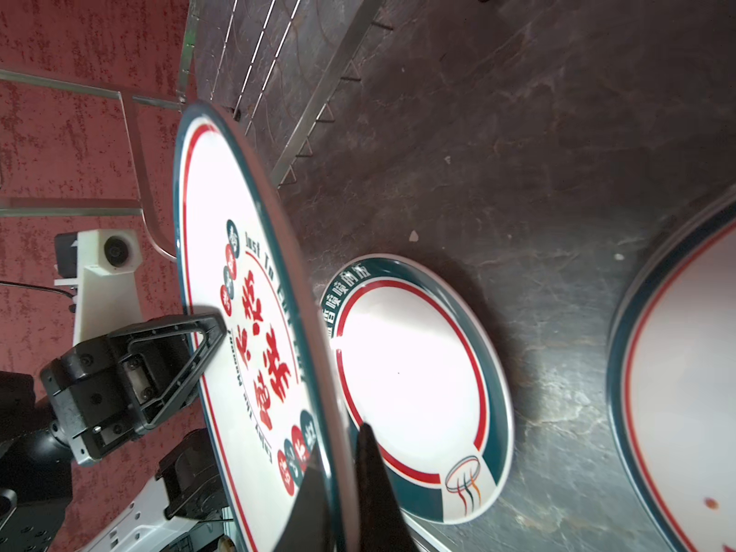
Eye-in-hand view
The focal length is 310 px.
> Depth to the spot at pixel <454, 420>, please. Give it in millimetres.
237 mm
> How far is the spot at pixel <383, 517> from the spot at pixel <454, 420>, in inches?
7.5 in
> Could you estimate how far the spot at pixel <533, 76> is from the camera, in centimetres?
18.3 cm
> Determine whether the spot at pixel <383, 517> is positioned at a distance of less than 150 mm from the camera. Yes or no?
yes
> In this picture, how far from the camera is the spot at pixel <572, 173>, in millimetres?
177 mm
